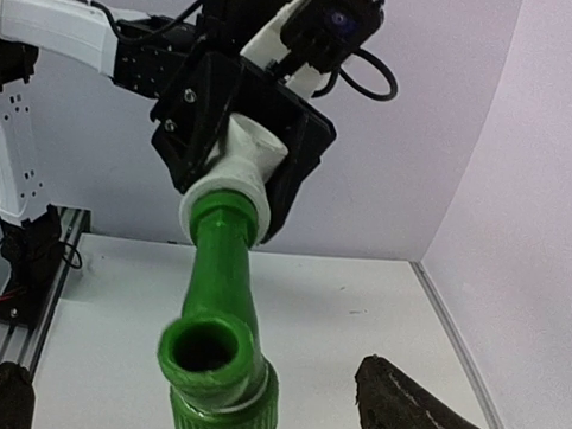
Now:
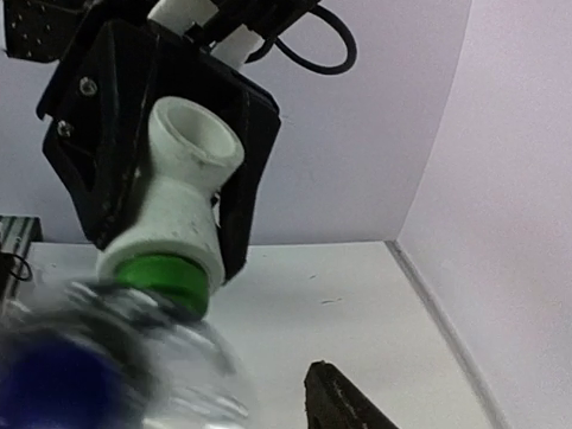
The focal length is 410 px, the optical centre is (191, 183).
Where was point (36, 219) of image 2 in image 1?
[86, 212]
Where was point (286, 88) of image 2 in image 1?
[335, 110]
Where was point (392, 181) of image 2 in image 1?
[422, 205]
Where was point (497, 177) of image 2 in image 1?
[519, 208]
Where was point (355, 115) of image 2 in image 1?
[394, 141]
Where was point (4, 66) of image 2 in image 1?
[74, 65]
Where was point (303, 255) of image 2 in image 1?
[334, 267]
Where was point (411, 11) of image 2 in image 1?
[453, 48]
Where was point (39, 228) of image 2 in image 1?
[89, 220]
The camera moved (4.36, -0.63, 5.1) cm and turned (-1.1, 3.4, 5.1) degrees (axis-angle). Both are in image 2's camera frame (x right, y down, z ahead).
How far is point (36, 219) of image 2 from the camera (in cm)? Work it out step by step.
In image 1: (86, 212)
Lens distortion: too large to triangulate
Depth ≈ 72.9 cm
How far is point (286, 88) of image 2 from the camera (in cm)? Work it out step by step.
In image 1: (335, 110)
Lens distortion: too large to triangulate
Depth ≈ 62.9 cm
